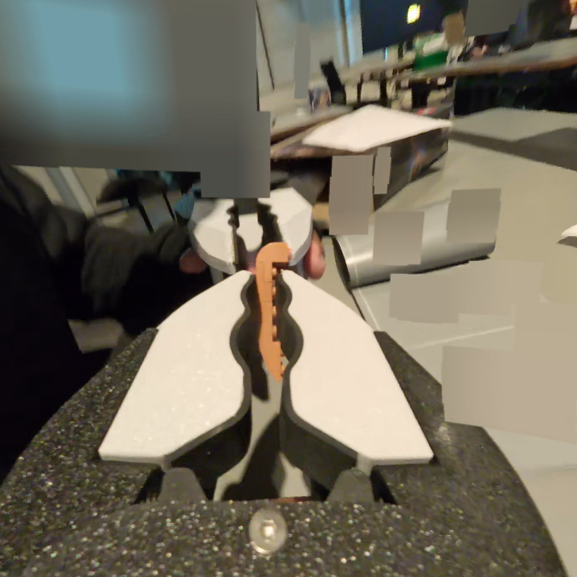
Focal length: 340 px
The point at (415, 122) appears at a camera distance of 50.7cm.
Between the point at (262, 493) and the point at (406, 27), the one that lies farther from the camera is the point at (406, 27).
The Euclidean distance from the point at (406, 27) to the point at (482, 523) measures 669.6cm.
